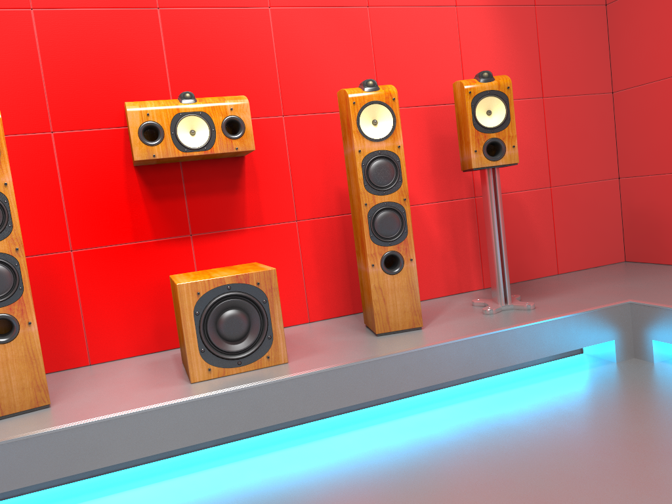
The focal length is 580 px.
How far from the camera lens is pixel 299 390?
6.59ft

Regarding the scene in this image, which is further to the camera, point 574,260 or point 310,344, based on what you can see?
point 574,260

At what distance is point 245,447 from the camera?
2074 millimetres

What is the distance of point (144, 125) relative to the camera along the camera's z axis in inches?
91.3

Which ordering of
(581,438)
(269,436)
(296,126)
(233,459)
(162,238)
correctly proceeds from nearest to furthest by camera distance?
(581,438) → (233,459) → (269,436) → (162,238) → (296,126)

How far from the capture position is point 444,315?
2.64 meters

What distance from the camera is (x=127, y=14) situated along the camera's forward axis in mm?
2498

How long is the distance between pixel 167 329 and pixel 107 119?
0.95 m

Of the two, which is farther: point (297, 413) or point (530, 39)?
point (530, 39)

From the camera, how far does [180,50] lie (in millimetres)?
2578

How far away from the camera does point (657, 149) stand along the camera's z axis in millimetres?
3179

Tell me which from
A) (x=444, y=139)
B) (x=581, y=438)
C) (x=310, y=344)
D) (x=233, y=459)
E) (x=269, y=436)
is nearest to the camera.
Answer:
(x=581, y=438)

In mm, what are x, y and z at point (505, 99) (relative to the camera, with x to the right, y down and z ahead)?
(726, -653, 2490)

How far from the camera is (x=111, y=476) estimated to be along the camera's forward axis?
196 cm

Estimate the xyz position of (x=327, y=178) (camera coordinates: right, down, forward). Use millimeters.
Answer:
(-40, -357, 2836)

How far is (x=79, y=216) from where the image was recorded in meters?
2.47

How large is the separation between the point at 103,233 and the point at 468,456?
5.68 feet

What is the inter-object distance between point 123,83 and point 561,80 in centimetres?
233

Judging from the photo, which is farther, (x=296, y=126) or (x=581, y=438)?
(x=296, y=126)

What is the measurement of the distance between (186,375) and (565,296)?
1.74 meters

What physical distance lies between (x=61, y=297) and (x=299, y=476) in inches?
52.6

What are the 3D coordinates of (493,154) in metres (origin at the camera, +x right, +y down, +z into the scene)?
(0.74, -0.46, 2.74)

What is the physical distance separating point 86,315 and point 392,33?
6.46ft
